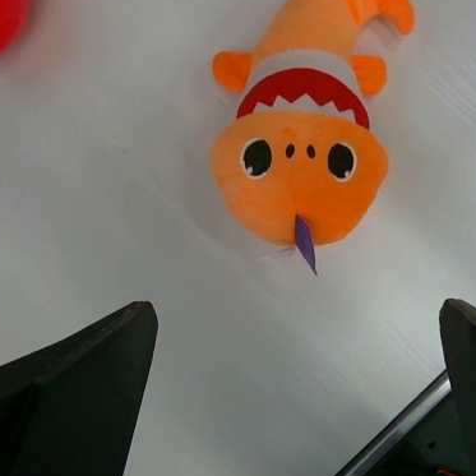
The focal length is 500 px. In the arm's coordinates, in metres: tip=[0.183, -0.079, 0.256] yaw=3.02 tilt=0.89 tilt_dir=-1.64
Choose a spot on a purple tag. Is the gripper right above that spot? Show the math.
Purple tag: pixel (304, 241)
Where the gripper would land: (319, 281)
Gap right in the picture ≈ -0.006 m
Gap up in the picture ≈ 0.027 m
Picture right, in the arm's axes = (cos(yaw), sin(yaw)) = (cos(3.02), sin(3.02)) = (-0.993, 0.121)
Picture up, in the arm's axes = (-sin(yaw), cos(yaw)) = (-0.121, -0.993)
Move = gap right * picture right + gap up * picture up = -0.006 * (-0.993, 0.121) + 0.027 * (-0.121, -0.993) = (0.003, -0.028) m
New position = tip + move = (0.183, -0.079) + (0.003, -0.028) = (0.186, -0.107) m
Distance to move = sqrt(0.003^2 + (-0.028)^2) = 0.028 m
Lined up (within 0.02 m)? 0.028 >= 0.02, so no
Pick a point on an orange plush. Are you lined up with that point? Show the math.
Orange plush: pixel (299, 162)
Where the gripper would land: (319, 281)
Gap right in the picture ≈ -0.008 m
Gap up in the picture ≈ 0.075 m
Picture right, in the arm's axes = (cos(yaw), sin(yaw)) = (cos(3.02), sin(3.02)) = (-0.993, 0.121)
Picture up, in the arm's axes = (-sin(yaw), cos(yaw)) = (-0.121, -0.993)
Move = gap right * picture right + gap up * picture up = -0.008 * (-0.993, 0.121) + 0.075 * (-0.121, -0.993) = (-0.001, -0.075) m
New position = tip + move = (0.183, -0.079) + (-0.001, -0.075) = (0.182, -0.154) m
Distance to move = sqrt((-0.001)^2 + (-0.075)^2) = 0.075 m
Lined up (within 0.02 m)? 0.075 >= 0.02, so no
